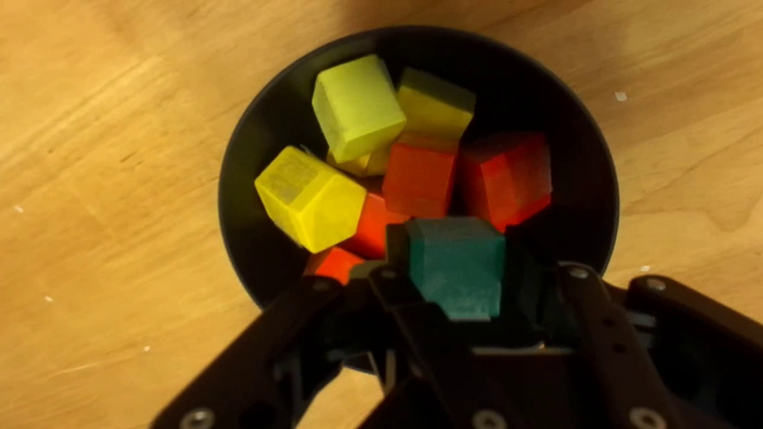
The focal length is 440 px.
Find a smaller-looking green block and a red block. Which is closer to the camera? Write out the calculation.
Smaller-looking green block: pixel (456, 258), depth ~ 15.1 cm
Red block: pixel (504, 164), depth ~ 19.7 cm
Depths: 15.1 < 19.7
Answer: smaller-looking green block
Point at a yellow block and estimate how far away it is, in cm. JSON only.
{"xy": [311, 197], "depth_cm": 19.1}
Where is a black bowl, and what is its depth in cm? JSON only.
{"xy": [526, 100], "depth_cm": 19.4}
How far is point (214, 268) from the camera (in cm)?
29.0
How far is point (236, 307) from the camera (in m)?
0.304
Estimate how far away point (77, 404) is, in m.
0.369
